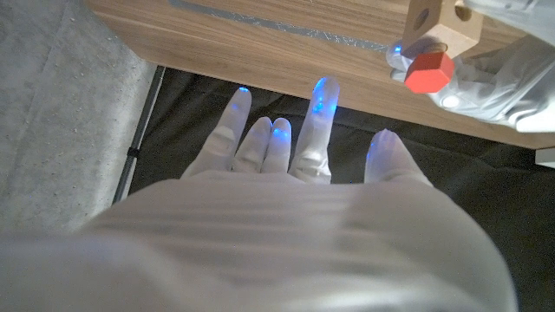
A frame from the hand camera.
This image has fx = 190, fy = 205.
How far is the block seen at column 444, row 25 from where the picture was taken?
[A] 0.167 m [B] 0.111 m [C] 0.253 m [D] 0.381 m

[B]

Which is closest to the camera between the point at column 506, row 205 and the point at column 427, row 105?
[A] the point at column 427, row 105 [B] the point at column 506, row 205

[A]

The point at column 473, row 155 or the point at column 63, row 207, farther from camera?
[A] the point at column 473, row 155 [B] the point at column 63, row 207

[A]

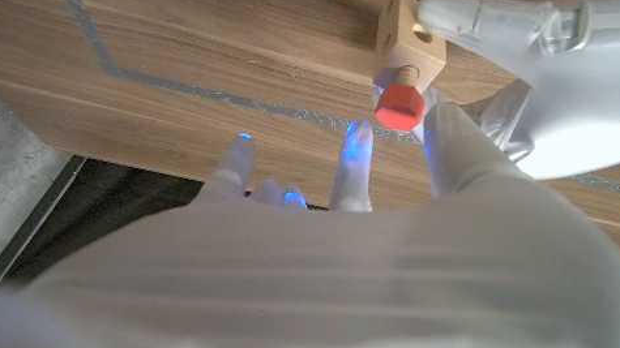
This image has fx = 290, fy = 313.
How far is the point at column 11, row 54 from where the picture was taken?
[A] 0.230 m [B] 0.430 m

[B]

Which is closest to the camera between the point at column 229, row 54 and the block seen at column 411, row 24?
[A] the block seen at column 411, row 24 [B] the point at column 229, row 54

[A]

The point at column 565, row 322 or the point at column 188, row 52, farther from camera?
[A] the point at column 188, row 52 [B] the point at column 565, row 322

[A]

